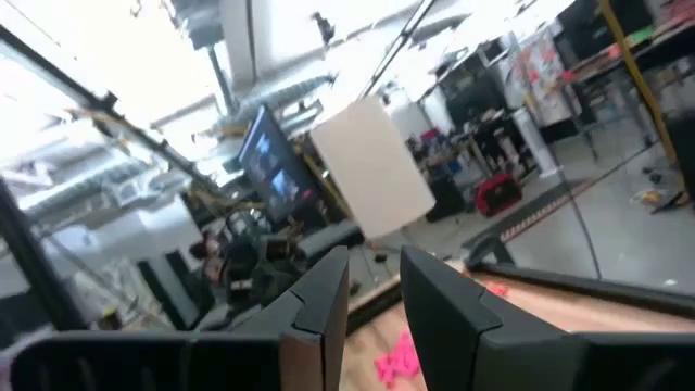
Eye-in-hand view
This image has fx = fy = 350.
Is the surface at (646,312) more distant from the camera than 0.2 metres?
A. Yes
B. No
A
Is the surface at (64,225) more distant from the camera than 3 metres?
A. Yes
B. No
A
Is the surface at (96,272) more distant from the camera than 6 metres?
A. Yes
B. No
B
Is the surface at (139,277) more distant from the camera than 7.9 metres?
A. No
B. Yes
A
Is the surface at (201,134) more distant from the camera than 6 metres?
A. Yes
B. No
B
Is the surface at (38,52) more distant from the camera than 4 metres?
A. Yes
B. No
B
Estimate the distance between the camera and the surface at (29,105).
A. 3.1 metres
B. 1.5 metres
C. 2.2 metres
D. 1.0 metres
A
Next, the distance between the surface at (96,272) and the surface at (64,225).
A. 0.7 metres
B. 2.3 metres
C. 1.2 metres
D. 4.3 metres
A
